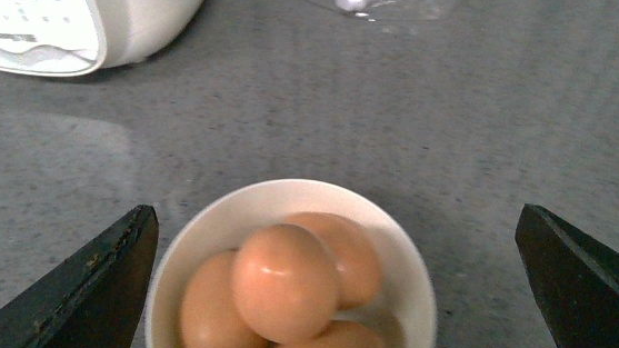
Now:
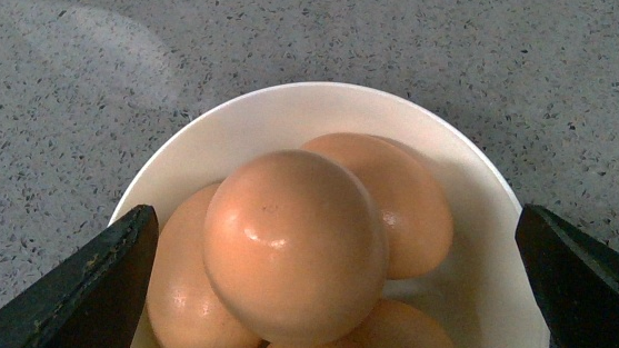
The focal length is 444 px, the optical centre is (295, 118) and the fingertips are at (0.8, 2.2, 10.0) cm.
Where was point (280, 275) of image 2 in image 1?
[283, 291]
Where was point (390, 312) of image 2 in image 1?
[344, 326]
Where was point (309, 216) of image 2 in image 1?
[299, 258]
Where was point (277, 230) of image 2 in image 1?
[281, 266]
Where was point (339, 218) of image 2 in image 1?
[315, 261]
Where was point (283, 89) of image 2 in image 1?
[268, 184]
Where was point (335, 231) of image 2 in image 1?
[313, 267]
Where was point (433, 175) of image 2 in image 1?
[367, 238]
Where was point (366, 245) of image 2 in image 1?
[329, 279]
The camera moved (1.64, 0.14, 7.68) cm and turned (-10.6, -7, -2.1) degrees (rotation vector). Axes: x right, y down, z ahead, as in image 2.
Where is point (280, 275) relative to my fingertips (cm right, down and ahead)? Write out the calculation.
Same point in image 1: (283, 291)
Lens distortion: small
Corrected for the turn = (283, 291) rotated by (10.6, 7, 2.1) degrees = (332, 203)
Shift in y = 203 - 275 = -72 px
Pixels from centre = 203 - 118 = 85 px
Depth = (focal length × move down - pixels from centre × move ahead) / shift = (444 × 0.14 - 85 × 7.68) / (-72) = (62.16 - 652.8) / (-72) = -590.64 / (-72) = 8.2 cm
Right of the camera = (x - centre x) × depth / focal length = (280 - 295) × 8.2 / 444 = -0.3 cm
Down from the camera = (y - centre y) × depth / focal length = (275 - 118) × 8.2 / 444 = 2.9 cm
Offset = (right, down, depth) - fingertips = (-0.3, 2.9, 8.2) - (0.8, 2.2, 10.0) = (-1.1, 0.7, -1.8) cm
Between the fingers? yes
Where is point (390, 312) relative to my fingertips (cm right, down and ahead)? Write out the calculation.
Same point in image 1: (344, 326)
Lens distortion: small
Corrected for the turn = (344, 326) rotated by (10.6, 7, 2.1) degrees = (389, 238)
Shift in y = 238 - 312 = -74 px
Pixels from centre = 238 - 118 = 120 px
Depth = (focal length × move down - pixels from centre × move ahead) / shift = (444 × 0.14 - 120 × 7.68) / (-74) = (62.16 - 921.6) / (-74) = -859.44 / (-74) = 11.6 cm
Right of the camera = (x - centre x) × depth / focal length = (390 - 295) × 11.6 / 444 = 2.5 cm
Down from the camera = (y - centre y) × depth / focal length = (312 - 118) × 11.6 / 444 = 5.1 cm
Offset = (right, down, depth) - fingertips = (2.5, 5.1, 11.6) - (0.8, 2.2, 10.0) = (1.7, 2.9, 1.6) cm
Between the fingers? no
